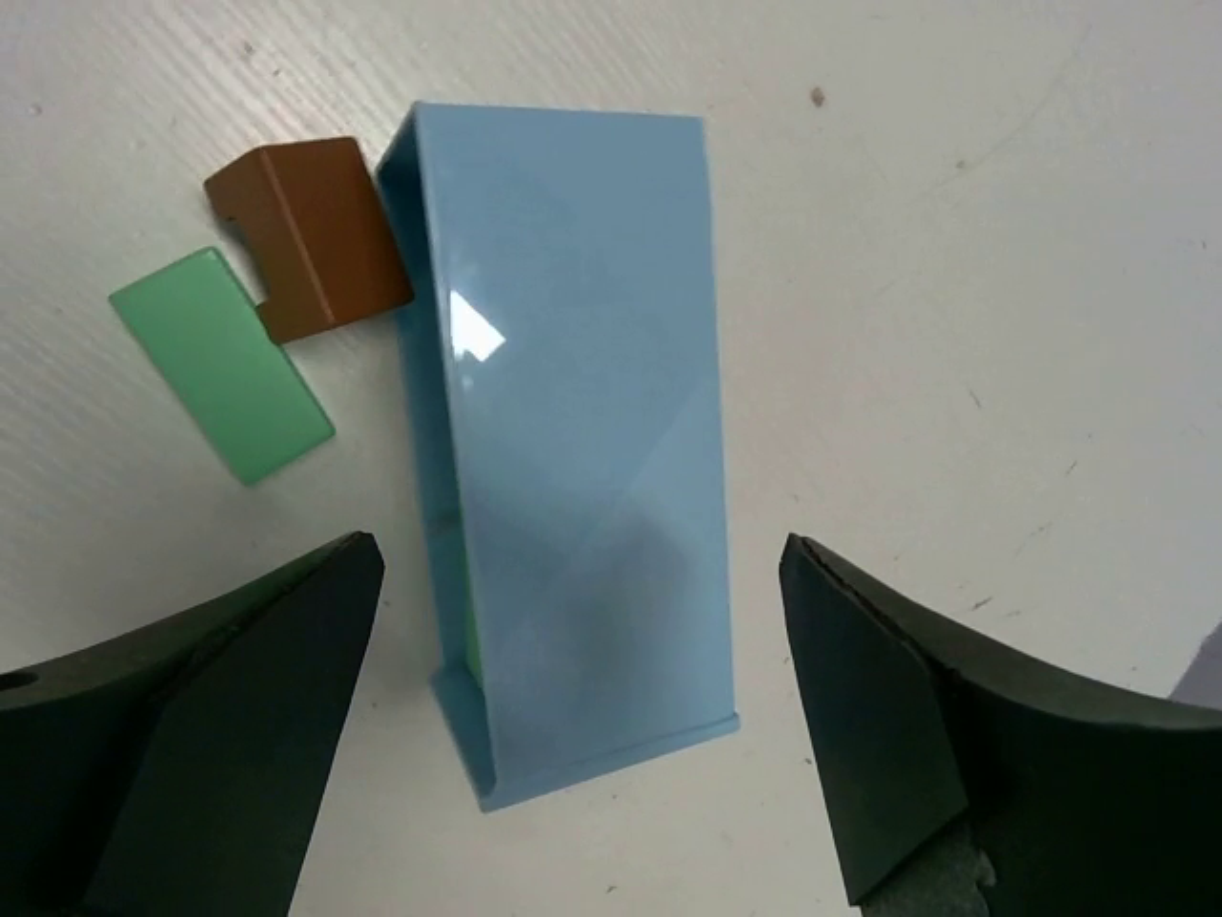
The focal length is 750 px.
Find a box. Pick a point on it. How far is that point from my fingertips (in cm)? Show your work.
Where the fingertips would meet: at (579, 553), depth ~ 14.9 cm
Box: at (573, 383), depth ~ 17.7 cm
Ahead = object depth - fingertip depth = 17.7 - 14.9 = 2.8 cm
Right of the fingertips ~ -0.3 cm
Down from the fingertips ~ -3.7 cm
Total distance = sqrt(ahead**2 + right**2 + down**2) = sqrt(2.8**2 + (-0.3)**2 + (-3.7)**2) = 4.6 cm
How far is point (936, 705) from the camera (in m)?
0.08
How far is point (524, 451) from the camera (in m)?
0.17
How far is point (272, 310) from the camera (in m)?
0.20
